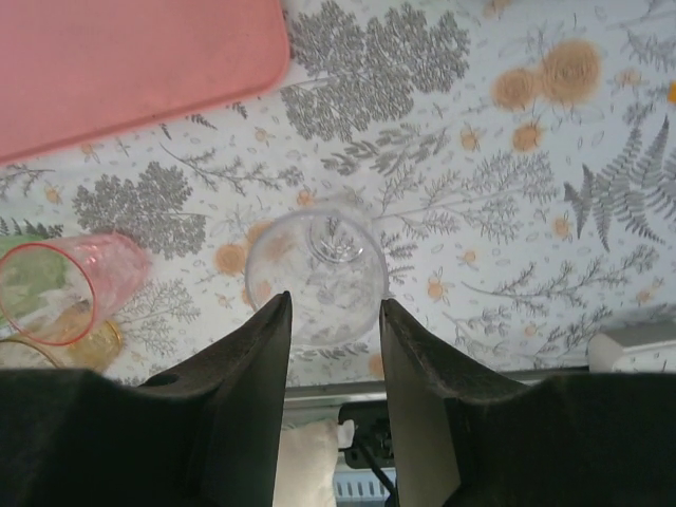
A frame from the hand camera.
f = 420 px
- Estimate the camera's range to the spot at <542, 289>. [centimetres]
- 36.4 cm
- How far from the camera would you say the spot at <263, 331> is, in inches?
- 4.2 in
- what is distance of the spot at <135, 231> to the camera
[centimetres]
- 39.0 cm
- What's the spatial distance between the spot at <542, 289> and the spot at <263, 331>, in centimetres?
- 32.4 cm
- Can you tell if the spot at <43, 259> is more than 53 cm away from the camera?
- no
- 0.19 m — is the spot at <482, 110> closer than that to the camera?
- no
